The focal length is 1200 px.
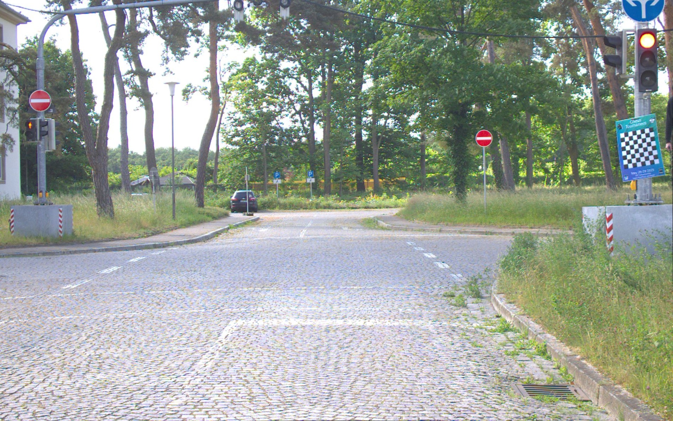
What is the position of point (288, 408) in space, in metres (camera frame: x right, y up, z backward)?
(-0.31, -1.36, -8.16)

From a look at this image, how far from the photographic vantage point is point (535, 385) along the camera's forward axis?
9.73m

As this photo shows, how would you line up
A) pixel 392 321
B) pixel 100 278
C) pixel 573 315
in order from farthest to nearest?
1. pixel 100 278
2. pixel 392 321
3. pixel 573 315

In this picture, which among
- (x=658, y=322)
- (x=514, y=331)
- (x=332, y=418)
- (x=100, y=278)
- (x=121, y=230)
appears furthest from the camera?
(x=121, y=230)

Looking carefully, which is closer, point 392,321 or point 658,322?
point 658,322

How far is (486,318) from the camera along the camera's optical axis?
46.4 ft

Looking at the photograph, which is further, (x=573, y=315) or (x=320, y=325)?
(x=320, y=325)

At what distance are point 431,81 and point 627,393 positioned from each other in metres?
39.7

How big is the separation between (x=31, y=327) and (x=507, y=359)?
5865 millimetres

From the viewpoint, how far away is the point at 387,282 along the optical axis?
18564 millimetres

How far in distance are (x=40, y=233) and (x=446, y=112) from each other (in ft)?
67.2

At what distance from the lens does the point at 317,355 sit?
35.6 ft

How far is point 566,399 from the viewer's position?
917 centimetres

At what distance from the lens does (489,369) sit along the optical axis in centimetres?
1022

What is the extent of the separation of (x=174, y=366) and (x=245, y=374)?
0.82 m

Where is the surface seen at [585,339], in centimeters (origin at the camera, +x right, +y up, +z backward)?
(225, -118, -1073)

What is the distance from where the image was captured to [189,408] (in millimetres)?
8200

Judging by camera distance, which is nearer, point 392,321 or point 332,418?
point 332,418

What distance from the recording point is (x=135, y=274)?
21392 mm

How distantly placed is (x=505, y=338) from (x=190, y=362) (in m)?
3.72

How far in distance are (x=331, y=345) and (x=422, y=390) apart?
2514 mm

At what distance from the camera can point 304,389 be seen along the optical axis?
891 cm

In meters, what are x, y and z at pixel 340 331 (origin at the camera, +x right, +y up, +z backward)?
(0.06, -1.29, -12.48)
